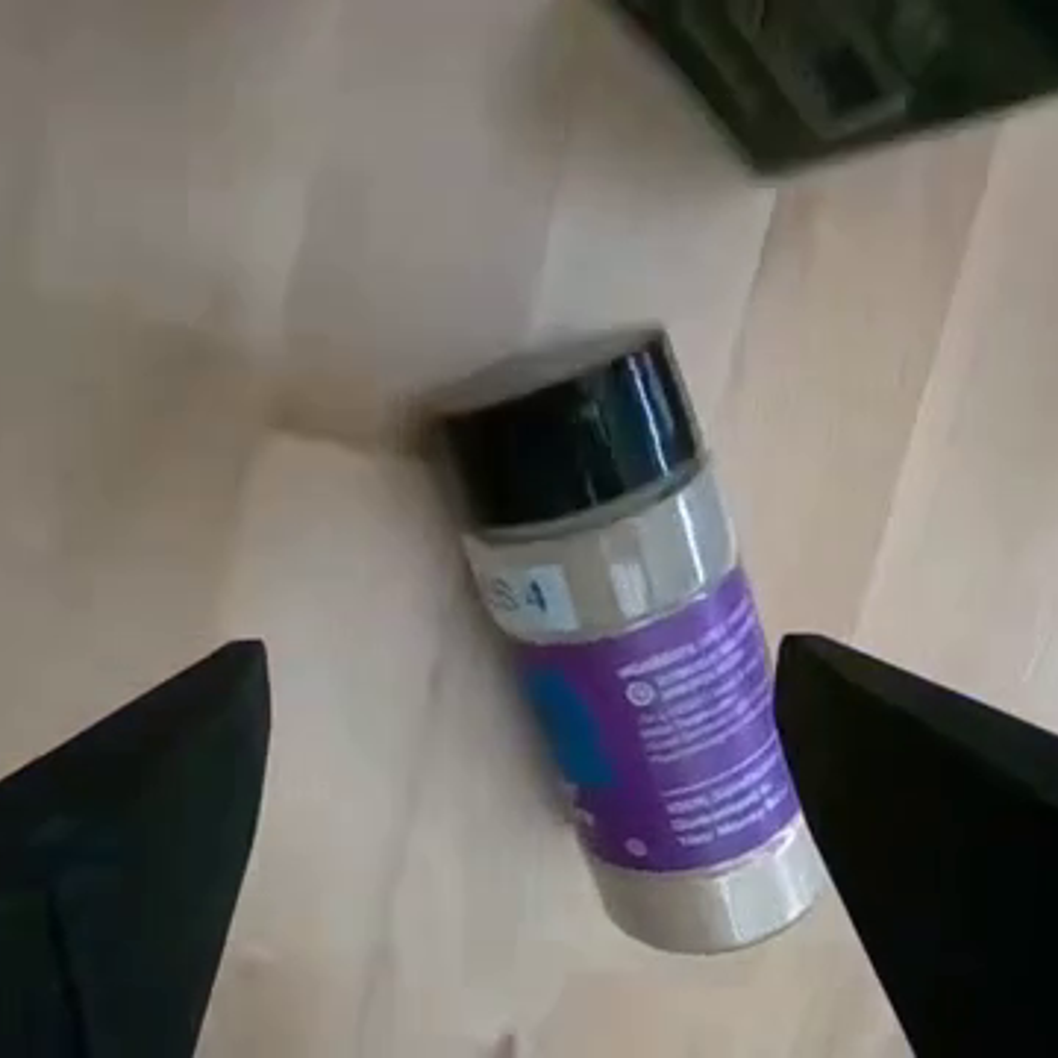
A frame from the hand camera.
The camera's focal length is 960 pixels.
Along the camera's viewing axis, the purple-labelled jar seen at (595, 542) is 6 in out.
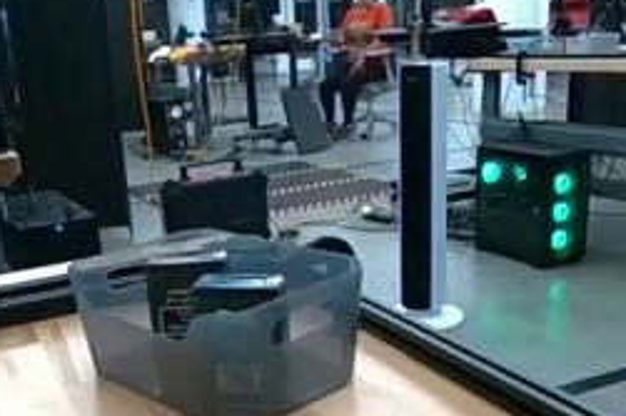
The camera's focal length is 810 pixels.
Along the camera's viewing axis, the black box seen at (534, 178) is 141 in out.
